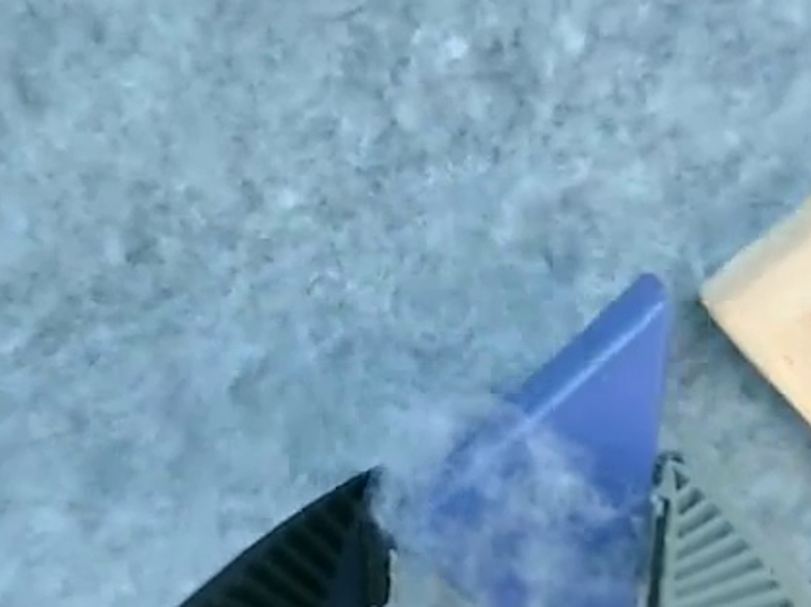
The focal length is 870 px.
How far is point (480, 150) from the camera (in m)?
0.11
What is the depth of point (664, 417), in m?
0.13
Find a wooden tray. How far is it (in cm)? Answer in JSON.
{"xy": [810, 353], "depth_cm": 11.3}
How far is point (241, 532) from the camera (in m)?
0.14
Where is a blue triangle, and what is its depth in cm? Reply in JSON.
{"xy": [553, 478], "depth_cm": 11.6}
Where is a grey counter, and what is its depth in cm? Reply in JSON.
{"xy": [132, 191], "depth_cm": 10.8}
